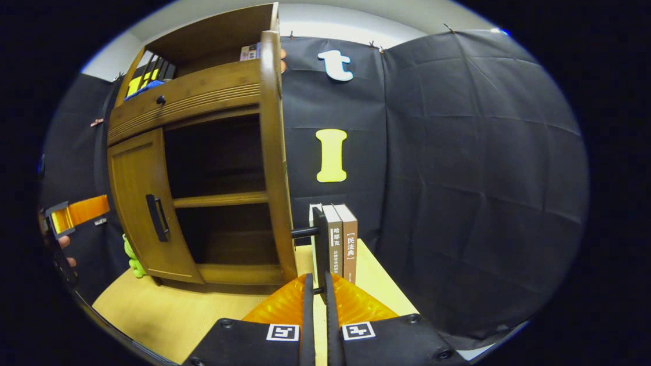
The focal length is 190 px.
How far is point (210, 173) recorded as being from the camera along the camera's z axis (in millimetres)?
714

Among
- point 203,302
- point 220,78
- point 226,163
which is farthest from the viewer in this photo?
point 226,163

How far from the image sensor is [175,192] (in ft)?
1.281

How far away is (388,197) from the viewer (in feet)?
3.598

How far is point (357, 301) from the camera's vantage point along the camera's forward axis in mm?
86

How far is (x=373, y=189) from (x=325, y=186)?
30.0 centimetres

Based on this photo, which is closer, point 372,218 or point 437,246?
point 437,246

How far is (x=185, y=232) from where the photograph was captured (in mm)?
412

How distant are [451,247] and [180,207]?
106.2cm

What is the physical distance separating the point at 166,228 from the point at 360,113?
1.083 m

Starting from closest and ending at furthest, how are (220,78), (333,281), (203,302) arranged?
(333,281) < (220,78) < (203,302)

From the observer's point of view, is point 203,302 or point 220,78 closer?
point 220,78

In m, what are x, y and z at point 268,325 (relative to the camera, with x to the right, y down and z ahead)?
(-0.025, 0.073, 0.058)

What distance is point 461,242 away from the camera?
64.3cm

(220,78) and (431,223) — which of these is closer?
(220,78)

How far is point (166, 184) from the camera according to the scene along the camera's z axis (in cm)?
33.9

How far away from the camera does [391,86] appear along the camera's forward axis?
3.181ft

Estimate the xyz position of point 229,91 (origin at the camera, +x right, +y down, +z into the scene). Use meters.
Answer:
(-0.211, -0.237, 0.334)

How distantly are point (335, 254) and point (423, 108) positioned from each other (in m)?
0.884

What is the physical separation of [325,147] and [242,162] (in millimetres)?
462

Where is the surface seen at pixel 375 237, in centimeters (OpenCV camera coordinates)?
(34.2, 41.6, 118.7)

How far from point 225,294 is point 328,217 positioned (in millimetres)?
480

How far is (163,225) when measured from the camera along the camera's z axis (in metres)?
0.335
